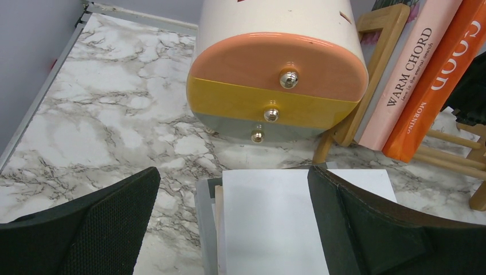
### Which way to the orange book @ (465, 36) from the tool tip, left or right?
right

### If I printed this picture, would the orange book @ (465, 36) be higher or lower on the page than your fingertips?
higher

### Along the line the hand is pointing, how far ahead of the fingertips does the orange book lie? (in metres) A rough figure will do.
0.18 m

